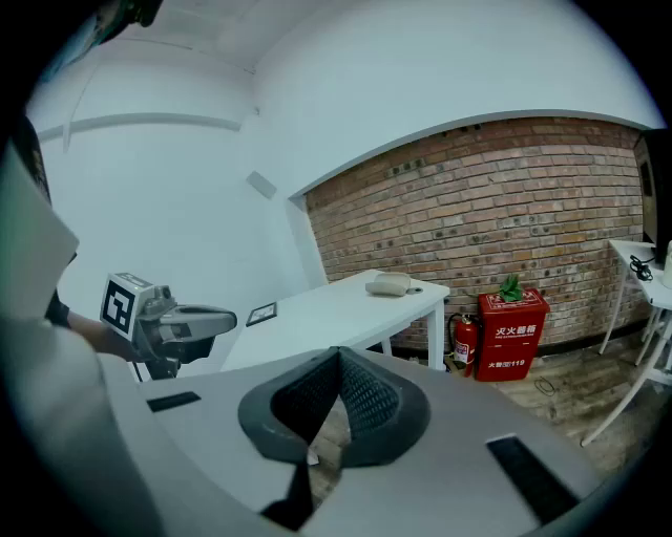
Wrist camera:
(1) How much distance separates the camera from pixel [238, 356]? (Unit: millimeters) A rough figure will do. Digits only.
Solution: 456
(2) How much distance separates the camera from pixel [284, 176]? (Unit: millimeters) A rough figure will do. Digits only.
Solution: 1074
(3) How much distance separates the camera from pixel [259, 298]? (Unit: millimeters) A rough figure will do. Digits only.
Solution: 965
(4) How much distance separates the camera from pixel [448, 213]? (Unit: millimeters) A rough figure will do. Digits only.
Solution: 728
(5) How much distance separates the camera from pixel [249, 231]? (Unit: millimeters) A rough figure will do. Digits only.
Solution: 976
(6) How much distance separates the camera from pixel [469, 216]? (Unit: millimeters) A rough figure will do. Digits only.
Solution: 670
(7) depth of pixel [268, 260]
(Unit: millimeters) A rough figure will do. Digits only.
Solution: 1034
